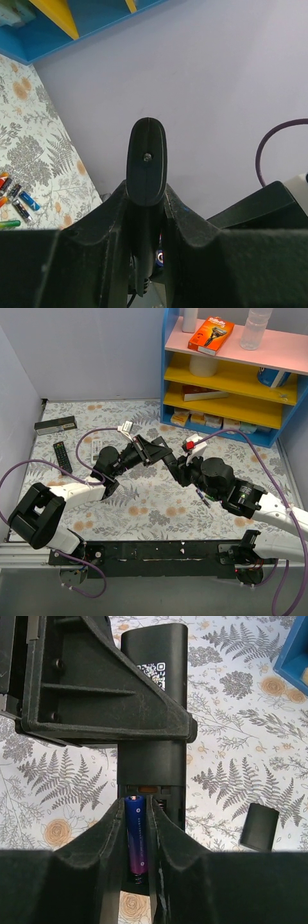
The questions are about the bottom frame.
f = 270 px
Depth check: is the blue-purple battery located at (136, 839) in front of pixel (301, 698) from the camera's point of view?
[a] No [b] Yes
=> [b] Yes
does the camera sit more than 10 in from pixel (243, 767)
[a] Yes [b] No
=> [a] Yes
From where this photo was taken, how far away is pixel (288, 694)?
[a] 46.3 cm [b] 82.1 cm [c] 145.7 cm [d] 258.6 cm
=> [a] 46.3 cm
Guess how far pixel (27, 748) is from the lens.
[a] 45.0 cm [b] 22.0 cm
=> [a] 45.0 cm
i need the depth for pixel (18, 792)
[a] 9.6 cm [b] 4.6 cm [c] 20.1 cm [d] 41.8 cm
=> [d] 41.8 cm
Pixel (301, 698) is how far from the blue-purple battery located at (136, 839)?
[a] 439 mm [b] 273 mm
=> [a] 439 mm
